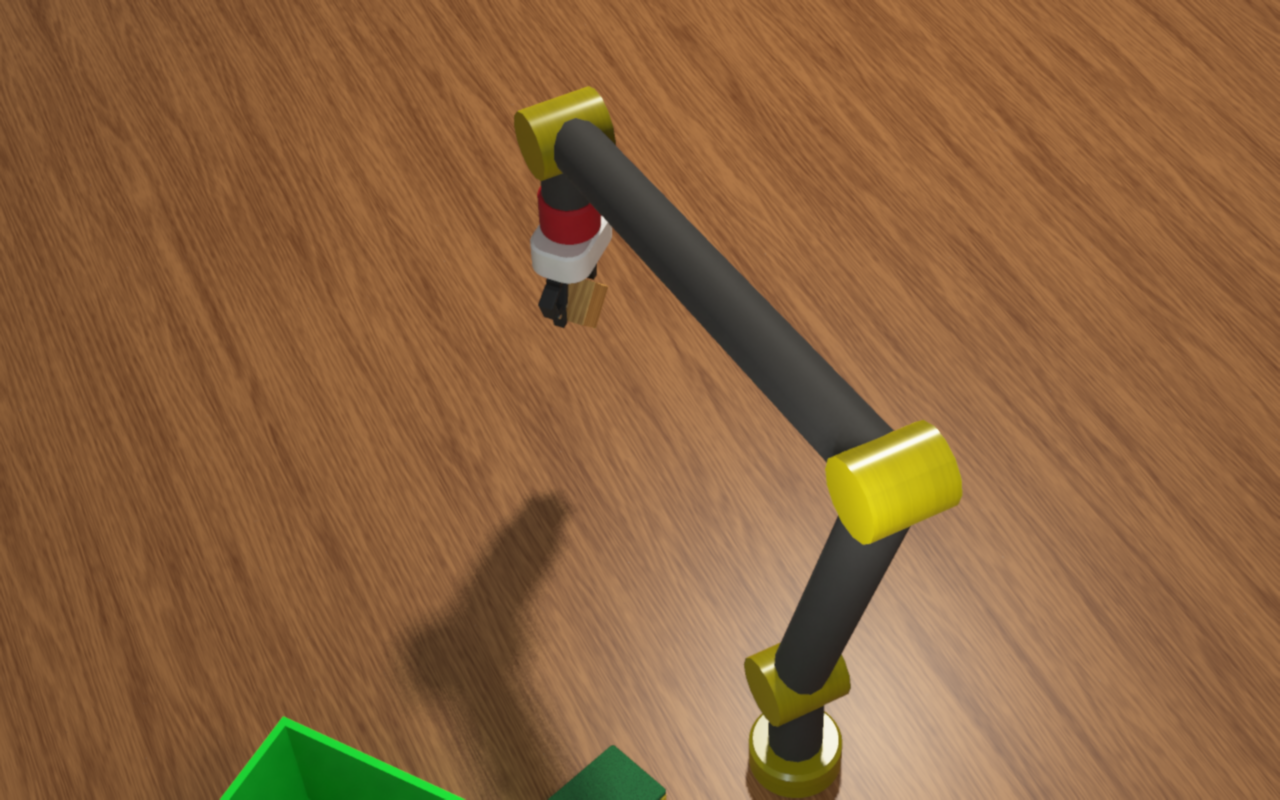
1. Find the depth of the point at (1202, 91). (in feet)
7.8 ft
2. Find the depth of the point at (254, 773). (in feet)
5.4 ft
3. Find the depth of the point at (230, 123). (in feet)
8.0 ft
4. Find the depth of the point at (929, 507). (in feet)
4.3 ft
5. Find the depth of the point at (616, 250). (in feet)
7.3 ft
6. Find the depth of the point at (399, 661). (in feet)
6.1 ft
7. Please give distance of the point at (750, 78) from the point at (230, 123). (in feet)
2.1 ft
